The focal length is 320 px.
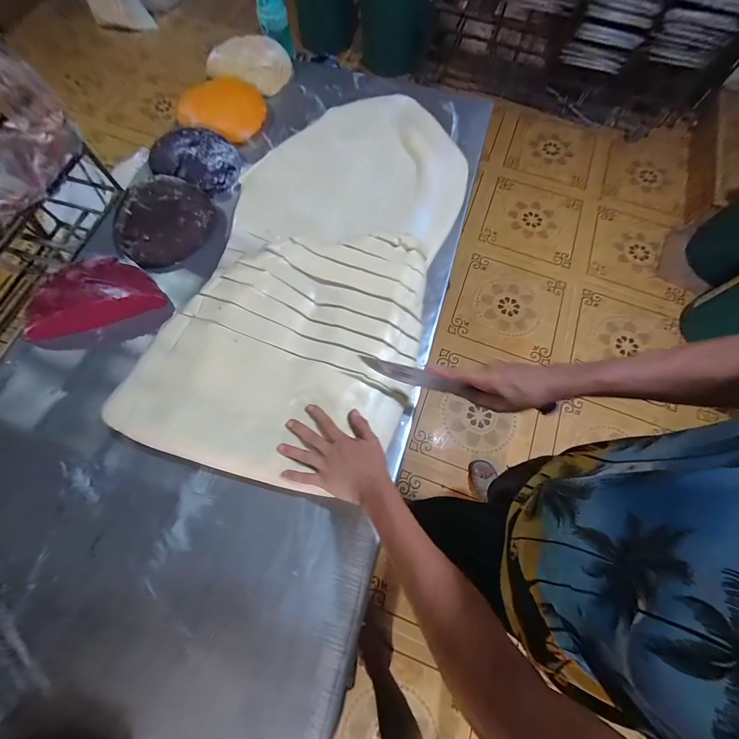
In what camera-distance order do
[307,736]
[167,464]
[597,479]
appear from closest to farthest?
[597,479] < [307,736] < [167,464]

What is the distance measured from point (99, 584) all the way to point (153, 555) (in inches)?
3.00

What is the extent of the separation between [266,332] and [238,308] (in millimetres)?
72

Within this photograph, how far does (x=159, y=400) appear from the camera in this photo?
0.559m

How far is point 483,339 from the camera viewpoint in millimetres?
1502

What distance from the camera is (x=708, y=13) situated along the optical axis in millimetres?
1301

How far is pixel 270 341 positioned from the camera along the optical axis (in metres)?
0.592

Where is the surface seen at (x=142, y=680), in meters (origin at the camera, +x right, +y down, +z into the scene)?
(-0.319, 0.438, 0.443)

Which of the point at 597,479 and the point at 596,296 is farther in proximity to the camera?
the point at 596,296

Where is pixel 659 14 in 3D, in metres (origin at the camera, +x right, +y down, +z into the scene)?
(1.245, -1.525, 1.353)

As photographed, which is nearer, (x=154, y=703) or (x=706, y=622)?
(x=706, y=622)

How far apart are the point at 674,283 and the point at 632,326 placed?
0.354 m

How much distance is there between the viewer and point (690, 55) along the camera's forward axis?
1440 millimetres

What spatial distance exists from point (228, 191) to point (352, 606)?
2.899 feet

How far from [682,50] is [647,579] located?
2.318m

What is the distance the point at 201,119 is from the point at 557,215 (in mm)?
1712

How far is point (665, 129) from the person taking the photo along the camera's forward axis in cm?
172.2

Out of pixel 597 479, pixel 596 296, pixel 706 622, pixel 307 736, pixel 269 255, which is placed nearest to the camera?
pixel 706 622

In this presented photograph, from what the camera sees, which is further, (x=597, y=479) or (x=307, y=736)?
(x=307, y=736)

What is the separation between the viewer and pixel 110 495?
0.529 metres

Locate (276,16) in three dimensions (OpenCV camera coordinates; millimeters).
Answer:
(-312, -1188, 1060)

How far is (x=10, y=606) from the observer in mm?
475

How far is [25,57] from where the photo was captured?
163.0cm
